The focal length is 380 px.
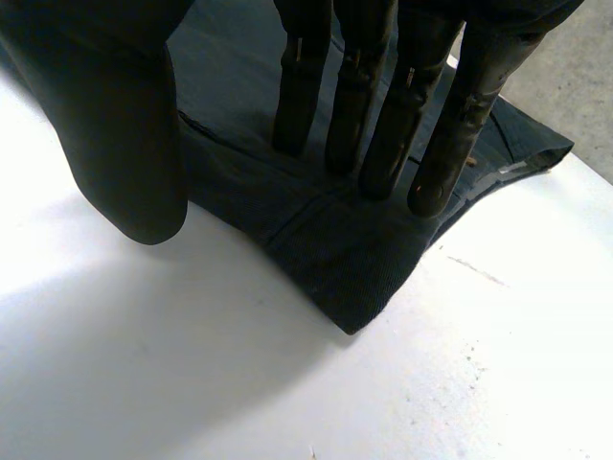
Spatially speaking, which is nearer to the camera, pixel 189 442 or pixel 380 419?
pixel 189 442

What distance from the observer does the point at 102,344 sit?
0.091 metres

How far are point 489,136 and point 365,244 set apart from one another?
0.223 meters

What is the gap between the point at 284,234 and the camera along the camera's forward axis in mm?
143

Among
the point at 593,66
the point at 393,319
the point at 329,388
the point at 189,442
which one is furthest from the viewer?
the point at 593,66

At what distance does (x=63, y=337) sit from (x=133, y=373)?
18 mm

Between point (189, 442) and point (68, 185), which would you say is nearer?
point (189, 442)

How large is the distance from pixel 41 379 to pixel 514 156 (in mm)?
336

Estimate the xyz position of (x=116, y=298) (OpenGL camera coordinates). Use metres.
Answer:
(-0.050, -0.019, -0.100)

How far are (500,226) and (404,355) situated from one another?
0.150 meters

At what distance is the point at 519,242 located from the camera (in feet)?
0.786

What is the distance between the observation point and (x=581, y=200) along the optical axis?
0.384 m

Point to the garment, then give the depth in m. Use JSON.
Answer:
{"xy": [335, 249], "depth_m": 0.141}

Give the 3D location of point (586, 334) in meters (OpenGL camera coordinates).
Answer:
(0.152, -0.058, -0.201)

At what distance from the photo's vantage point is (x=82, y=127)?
0.232 ft

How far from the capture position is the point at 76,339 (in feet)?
0.293

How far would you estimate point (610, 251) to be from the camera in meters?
0.313

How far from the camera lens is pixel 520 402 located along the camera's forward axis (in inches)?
5.64

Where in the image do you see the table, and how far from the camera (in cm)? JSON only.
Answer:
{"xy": [480, 364], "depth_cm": 14.7}
